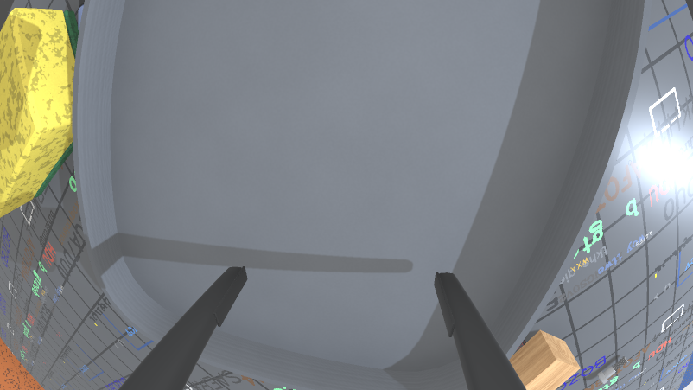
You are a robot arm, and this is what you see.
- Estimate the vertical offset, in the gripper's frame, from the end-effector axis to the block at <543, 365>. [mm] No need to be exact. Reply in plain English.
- Just 48 mm down.
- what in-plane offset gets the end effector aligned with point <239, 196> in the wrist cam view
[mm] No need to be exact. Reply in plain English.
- I'd say 33 mm left and 26 mm up.
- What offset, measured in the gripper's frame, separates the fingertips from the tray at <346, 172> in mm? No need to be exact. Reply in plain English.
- Approximately 3 mm right, 34 mm up and 7 mm forward.
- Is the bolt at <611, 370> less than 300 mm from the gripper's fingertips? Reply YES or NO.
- YES
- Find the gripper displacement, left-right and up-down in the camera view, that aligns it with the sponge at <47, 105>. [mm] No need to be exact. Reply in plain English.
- Shift it 99 mm left and 69 mm up.
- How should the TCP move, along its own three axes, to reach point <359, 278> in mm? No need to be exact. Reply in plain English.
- I'd say 7 mm right, 6 mm down and 8 mm forward.
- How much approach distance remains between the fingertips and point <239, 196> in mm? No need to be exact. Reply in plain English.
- 8 mm or so.
